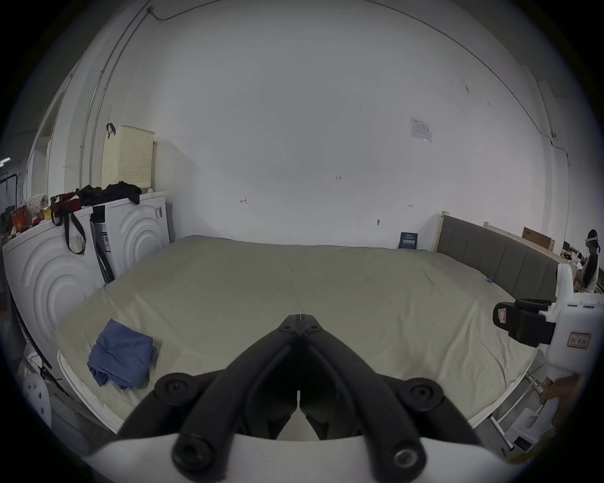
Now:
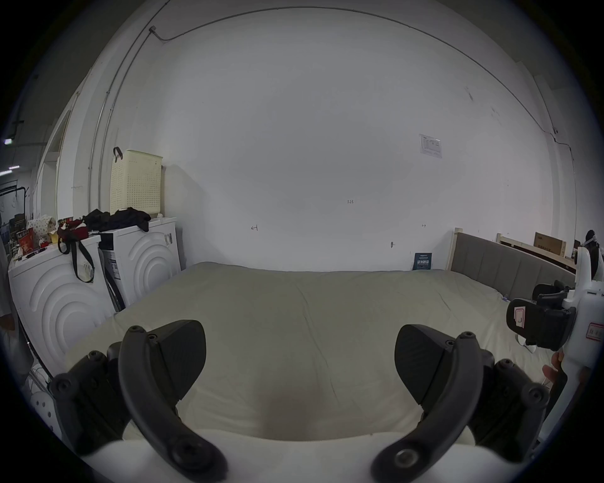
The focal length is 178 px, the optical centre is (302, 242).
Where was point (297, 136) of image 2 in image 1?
[289, 113]
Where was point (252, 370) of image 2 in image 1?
[237, 330]
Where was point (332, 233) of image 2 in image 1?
[319, 208]
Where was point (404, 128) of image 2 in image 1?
[395, 111]
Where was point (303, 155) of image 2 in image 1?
[293, 131]
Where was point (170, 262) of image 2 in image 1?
[159, 235]
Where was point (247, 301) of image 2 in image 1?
[234, 268]
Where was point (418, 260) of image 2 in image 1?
[404, 239]
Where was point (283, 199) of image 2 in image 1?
[272, 173]
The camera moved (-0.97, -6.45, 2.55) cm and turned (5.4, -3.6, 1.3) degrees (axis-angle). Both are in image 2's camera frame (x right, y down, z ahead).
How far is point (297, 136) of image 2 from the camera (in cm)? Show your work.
Same point in image 1: (289, 113)
Lens distortion: too large to triangulate
Estimated depth ≈ 106.3 cm
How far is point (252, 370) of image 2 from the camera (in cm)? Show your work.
Same point in image 1: (237, 330)
Lens distortion: too large to triangulate
Estimated depth ≈ 39.1 cm
